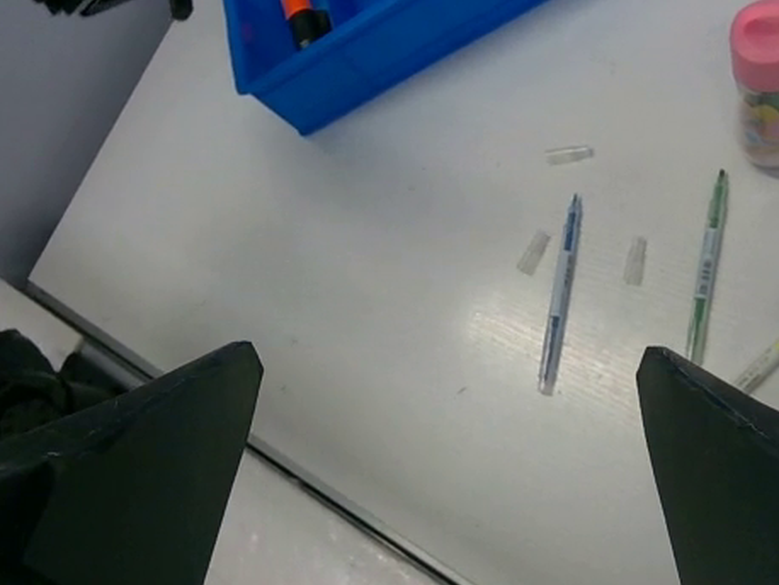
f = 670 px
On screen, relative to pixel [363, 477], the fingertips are higher.
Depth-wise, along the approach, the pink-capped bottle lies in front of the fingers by 0.23 meters.
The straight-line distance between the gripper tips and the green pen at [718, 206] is 0.34 meters.
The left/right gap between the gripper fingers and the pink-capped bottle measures 0.16 meters right.
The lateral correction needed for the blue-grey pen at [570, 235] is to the right.
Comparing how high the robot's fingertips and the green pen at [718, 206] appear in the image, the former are lower.
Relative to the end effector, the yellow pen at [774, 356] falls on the right.
